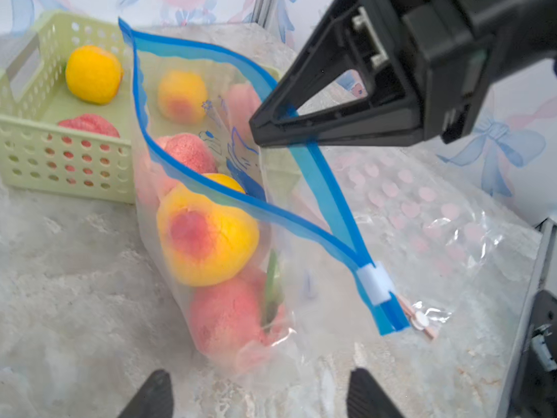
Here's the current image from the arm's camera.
Question: Horizontal and vertical move so the jaws point at the green basket near (21, 126)? In centimeters, please.
Answer: 19.2 left / 0.7 up

Question: How close are the fingertips to the white slider near (377, 282), distance-wise? In centimeters, please.
Answer: 6.2

Question: Please find the distance between the yellow-red peach near (203, 237) and the gripper's fingertips. In centimeters, please.
Answer: 9.0

Question: 10 cm forward along the gripper axis — would that still leave it short of the green basket near (21, 126)? (yes/no)
Answer: Yes

